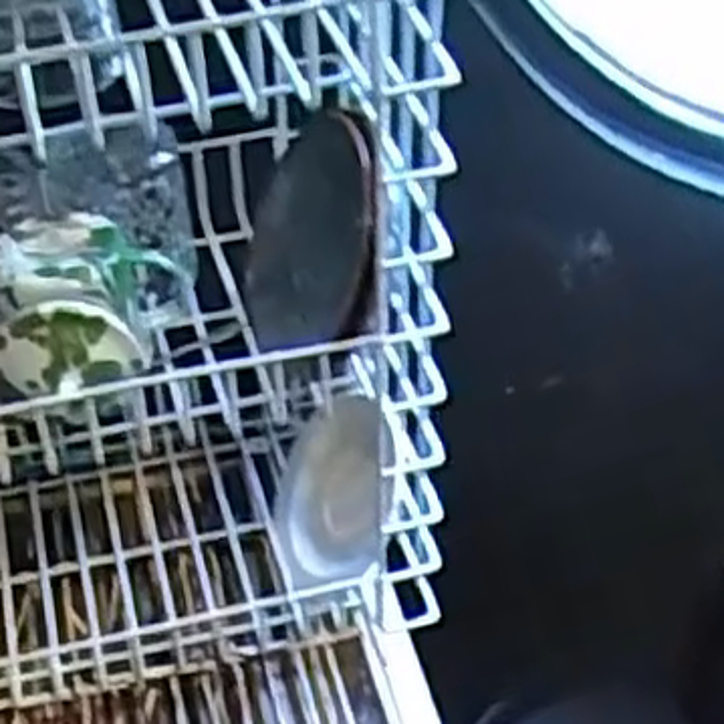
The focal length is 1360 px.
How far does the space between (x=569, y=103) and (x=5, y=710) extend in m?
0.527

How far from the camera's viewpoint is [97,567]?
893mm

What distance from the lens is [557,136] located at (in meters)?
0.909

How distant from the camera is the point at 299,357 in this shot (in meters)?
0.700

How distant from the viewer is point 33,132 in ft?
1.979

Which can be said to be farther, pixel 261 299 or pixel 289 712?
pixel 289 712

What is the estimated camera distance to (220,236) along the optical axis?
848mm

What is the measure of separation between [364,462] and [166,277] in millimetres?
206

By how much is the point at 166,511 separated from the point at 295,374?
25.3 cm

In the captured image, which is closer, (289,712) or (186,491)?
(289,712)

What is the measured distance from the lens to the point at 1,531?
0.869 meters

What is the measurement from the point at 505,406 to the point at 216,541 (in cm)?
28.2

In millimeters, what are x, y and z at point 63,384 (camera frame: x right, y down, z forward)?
(-151, 11, 674)

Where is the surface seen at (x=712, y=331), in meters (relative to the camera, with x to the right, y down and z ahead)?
(0.279, -0.025, 1.118)

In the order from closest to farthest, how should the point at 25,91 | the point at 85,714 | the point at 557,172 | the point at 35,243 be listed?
the point at 25,91 → the point at 35,243 → the point at 85,714 → the point at 557,172

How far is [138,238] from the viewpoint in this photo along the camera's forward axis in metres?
0.809

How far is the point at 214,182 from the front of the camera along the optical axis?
81.7cm

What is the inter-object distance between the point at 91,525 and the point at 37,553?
6.8cm

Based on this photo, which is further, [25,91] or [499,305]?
[499,305]

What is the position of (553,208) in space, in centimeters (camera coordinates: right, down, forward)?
(13.1, -10.6, 95.2)

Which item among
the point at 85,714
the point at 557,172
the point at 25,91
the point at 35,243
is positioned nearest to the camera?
the point at 25,91

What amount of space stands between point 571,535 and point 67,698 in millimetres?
530

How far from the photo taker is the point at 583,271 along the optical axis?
39.46 inches
